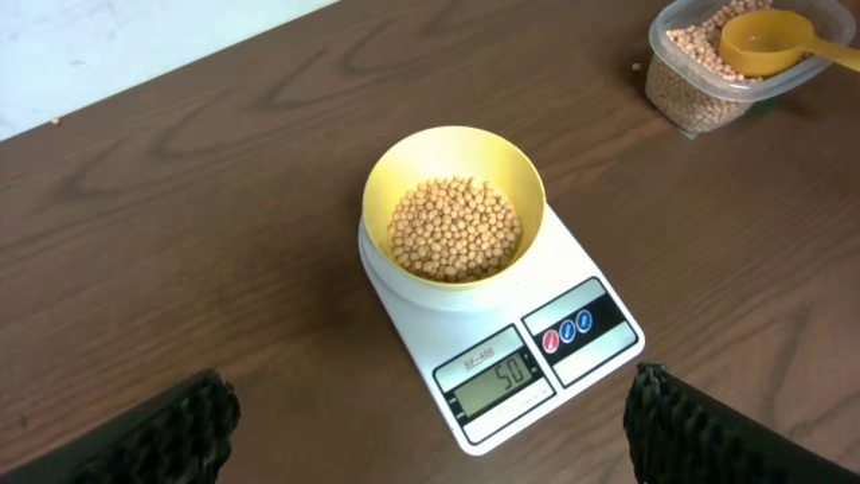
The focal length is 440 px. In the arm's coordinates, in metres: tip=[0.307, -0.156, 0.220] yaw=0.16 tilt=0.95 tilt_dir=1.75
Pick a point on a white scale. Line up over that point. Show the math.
White scale: at (515, 342)
Where the gripper would land: (438, 452)
Offset right in the picture ≈ 0.055 m
Offset up in the picture ≈ 0.070 m
Picture right, in the arm's axes = (cos(yaw), sin(yaw)) = (cos(0.16), sin(0.16)) = (0.987, 0.159)
Picture up, in the arm's axes = (-sin(yaw), cos(yaw)) = (-0.159, 0.987)
Move = offset right × picture right + offset up × picture up = 0.055 × (0.987, 0.159) + 0.070 × (-0.159, 0.987) = (0.043, 0.078) m
Target = tip + move = (0.307, -0.156) + (0.043, 0.078) = (0.350, -0.078) m
Distance to move = √(0.043² + 0.078²) = 0.089 m
Lined up before moving (within 0.02 m)? 0.089 ≥ 0.02, so no
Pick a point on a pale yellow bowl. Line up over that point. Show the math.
Pale yellow bowl: at (446, 152)
Where the gripper would land: (438, 452)
Offset right in the picture ≈ 0.006 m
Offset up in the picture ≈ 0.198 m
Picture right, in the arm's axes = (cos(yaw), sin(yaw)) = (cos(0.16), sin(0.16)) = (0.987, 0.159)
Picture up, in the arm's axes = (-sin(yaw), cos(yaw)) = (-0.159, 0.987)
Move = offset right × picture right + offset up × picture up = 0.006 × (0.987, 0.159) + 0.198 × (-0.159, 0.987) = (-0.026, 0.196) m
Target = tip + move = (0.307, -0.156) + (-0.026, 0.196) = (0.281, 0.040) m
Distance to move = √((-0.026)² + 0.196²) = 0.198 m
Lined up before moving (within 0.02 m)? 0.198 ≥ 0.02, so no
